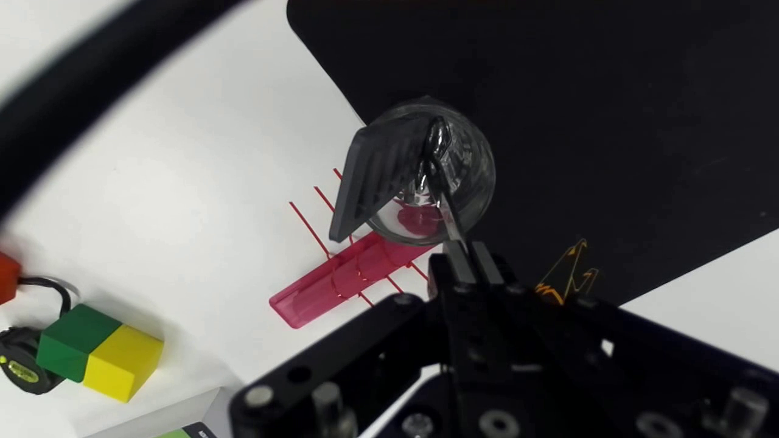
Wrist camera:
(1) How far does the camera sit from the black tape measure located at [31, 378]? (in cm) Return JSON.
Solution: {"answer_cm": 45.7}
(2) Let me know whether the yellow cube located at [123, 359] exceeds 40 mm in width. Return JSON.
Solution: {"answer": true}
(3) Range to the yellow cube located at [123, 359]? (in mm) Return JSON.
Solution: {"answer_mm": 422}
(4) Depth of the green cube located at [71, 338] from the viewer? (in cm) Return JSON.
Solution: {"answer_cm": 41.7}
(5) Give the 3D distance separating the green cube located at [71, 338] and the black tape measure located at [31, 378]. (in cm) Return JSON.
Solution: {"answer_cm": 10.0}
